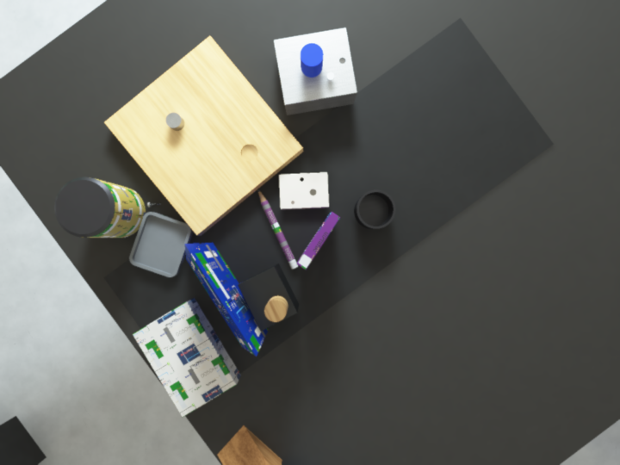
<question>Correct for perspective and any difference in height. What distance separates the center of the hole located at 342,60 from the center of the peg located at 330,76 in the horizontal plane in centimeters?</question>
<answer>3.0 cm.</answer>
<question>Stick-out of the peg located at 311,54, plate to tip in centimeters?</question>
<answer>3.9 cm.</answer>
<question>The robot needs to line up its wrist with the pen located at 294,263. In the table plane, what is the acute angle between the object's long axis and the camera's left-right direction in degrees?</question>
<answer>65 degrees.</answer>
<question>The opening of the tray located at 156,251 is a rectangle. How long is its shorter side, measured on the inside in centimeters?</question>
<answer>6.3 cm.</answer>
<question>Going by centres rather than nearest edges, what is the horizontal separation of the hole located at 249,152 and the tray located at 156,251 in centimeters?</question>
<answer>18.2 cm.</answer>
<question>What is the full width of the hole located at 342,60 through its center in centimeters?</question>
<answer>0.9 cm.</answer>
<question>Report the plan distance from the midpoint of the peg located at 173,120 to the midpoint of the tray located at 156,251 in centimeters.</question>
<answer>17.3 cm.</answer>
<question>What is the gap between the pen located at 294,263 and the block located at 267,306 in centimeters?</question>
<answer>1.3 cm.</answer>
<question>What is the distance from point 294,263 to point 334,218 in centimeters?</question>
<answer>12.7 cm.</answer>
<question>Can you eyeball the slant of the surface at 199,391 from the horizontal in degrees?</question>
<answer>0 degrees.</answer>
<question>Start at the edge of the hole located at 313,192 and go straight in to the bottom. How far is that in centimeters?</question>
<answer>1.0 cm.</answer>
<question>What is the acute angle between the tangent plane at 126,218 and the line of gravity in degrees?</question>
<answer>0 degrees.</answer>
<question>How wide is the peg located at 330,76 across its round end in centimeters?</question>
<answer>1.0 cm.</answer>
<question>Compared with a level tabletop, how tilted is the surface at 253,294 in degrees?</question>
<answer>0 degrees.</answer>
